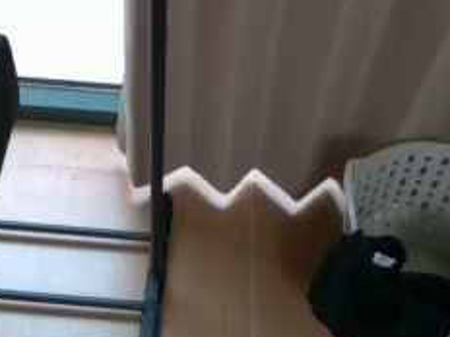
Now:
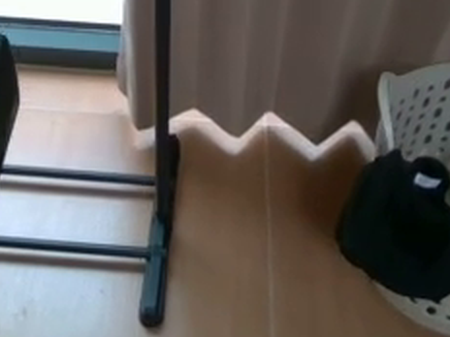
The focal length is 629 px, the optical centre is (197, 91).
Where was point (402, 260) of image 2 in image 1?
[361, 316]
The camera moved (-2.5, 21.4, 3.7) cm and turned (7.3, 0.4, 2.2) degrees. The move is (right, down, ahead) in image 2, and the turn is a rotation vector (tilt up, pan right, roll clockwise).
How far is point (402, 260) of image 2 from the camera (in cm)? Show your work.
Match in image 1: (361, 316)
Lens distortion: small
Without the rotation = (361, 316) rotated by (-7.3, -0.4, -2.2) degrees = (376, 404)
Shift in y = 404 - 260 = 144 px
Pixels from centre = 404 - 91 = 313 px
Depth = (focal length * move down - pixels from centre * move ahead) / shift = (629 * 21.4 - 313 * 3.7) / 144 = (13460.6 - 1158.1) / 144 = 12302.5 / 144 = 85.4 cm
